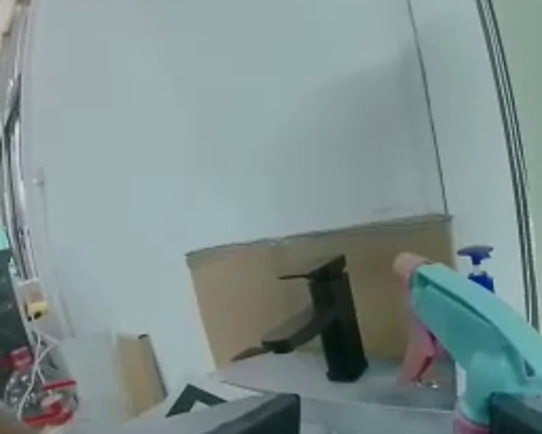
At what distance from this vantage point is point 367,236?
45.5 centimetres

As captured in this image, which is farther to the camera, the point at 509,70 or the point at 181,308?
the point at 181,308

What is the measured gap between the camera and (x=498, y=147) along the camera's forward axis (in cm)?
32.5

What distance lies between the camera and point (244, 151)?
0.653 metres

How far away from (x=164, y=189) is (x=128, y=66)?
413 mm

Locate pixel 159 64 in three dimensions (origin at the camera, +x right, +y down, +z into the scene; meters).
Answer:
(-0.301, -0.382, 0.837)

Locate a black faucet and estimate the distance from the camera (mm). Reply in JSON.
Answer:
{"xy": [333, 316], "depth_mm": 398}

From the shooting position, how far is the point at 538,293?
1.472ft

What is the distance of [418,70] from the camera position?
0.407 m

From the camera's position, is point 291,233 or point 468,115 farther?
point 291,233

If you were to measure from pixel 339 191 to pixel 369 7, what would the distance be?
0.995 ft

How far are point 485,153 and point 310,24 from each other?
380mm

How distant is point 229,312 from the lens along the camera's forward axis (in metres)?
0.714

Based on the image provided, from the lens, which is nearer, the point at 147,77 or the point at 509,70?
the point at 509,70

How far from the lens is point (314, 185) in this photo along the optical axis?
54.9 centimetres

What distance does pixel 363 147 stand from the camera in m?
0.482

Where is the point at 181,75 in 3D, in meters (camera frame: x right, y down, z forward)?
(-0.224, -0.328, 0.775)

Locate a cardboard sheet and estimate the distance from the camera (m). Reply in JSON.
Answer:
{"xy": [231, 299], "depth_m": 0.702}

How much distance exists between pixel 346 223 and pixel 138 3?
930mm
